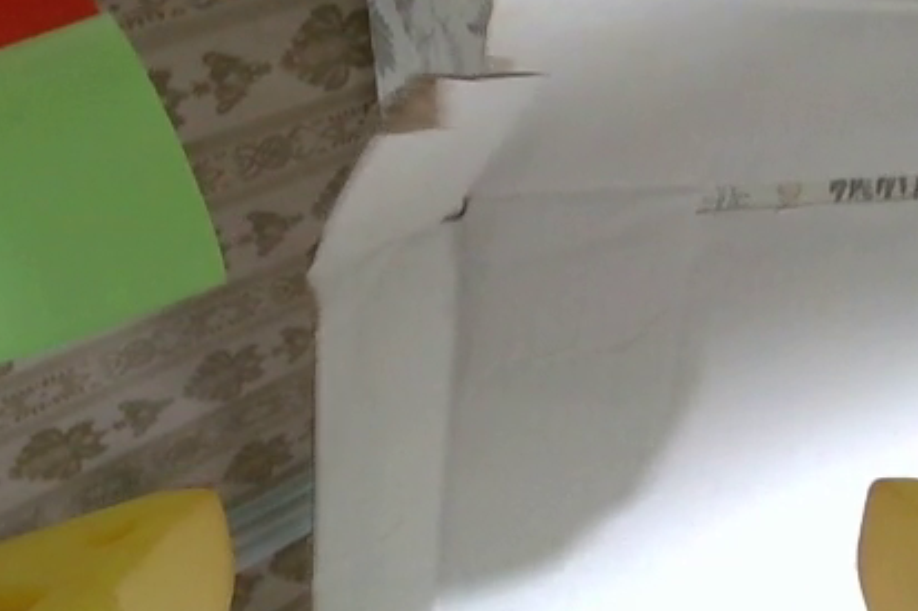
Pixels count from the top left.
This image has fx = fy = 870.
How long is a straight line from the fingertips to the paper box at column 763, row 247? Around 7.8 cm
